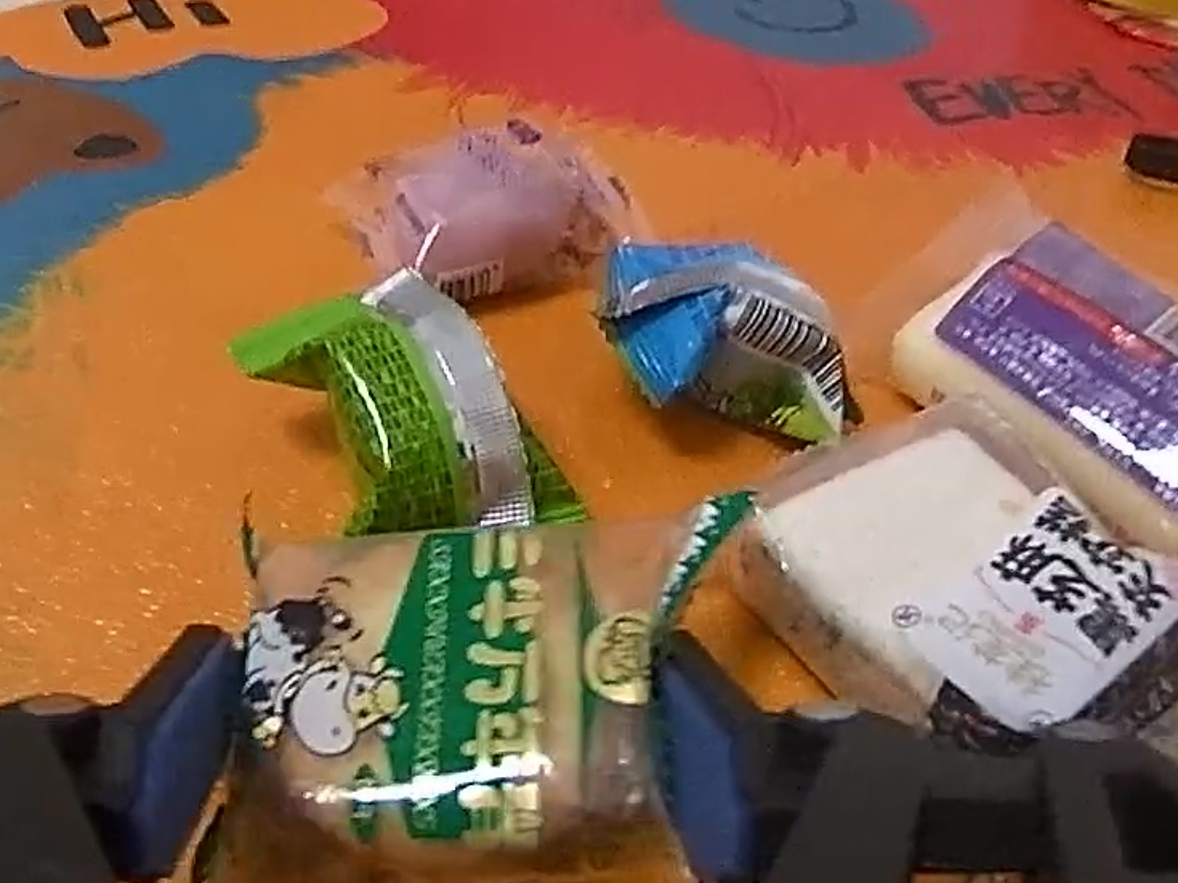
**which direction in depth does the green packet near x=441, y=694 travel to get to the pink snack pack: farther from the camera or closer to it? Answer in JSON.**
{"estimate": "farther"}

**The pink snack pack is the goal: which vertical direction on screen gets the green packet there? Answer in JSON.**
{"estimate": "up"}

